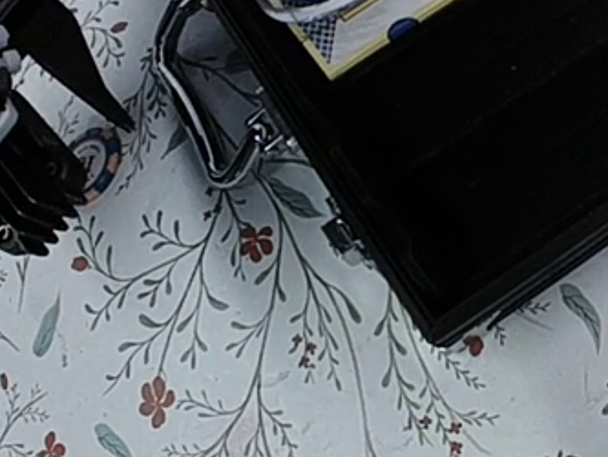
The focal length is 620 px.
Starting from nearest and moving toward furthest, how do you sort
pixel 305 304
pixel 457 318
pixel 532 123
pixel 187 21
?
pixel 457 318 → pixel 532 123 → pixel 305 304 → pixel 187 21

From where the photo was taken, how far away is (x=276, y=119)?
0.736 ft

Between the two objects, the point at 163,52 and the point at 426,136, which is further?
the point at 163,52

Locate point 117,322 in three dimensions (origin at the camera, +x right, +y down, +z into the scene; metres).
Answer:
(-0.079, 0.038, 0.254)

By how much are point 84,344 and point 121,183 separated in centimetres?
7.4

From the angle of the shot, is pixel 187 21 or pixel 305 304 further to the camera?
pixel 187 21

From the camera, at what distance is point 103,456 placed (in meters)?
0.236

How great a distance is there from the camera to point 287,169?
245 millimetres

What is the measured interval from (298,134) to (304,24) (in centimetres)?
5.6

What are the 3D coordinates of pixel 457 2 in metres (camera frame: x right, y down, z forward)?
(0.054, -0.083, 0.213)

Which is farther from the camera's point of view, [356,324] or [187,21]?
[187,21]

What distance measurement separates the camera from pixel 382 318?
0.688 ft

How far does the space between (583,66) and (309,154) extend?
0.097m

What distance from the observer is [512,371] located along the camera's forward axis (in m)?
0.187

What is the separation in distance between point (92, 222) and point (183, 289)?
0.066m

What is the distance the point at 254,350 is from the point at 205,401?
0.028 metres

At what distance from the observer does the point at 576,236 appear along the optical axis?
0.162 meters

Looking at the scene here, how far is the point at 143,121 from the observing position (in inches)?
11.30

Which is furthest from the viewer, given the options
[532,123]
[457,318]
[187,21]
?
[187,21]

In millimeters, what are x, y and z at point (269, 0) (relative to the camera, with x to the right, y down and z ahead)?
(-16, -91, 241)

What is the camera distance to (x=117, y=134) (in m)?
0.293

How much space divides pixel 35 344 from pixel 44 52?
13.1cm

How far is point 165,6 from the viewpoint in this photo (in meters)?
0.312
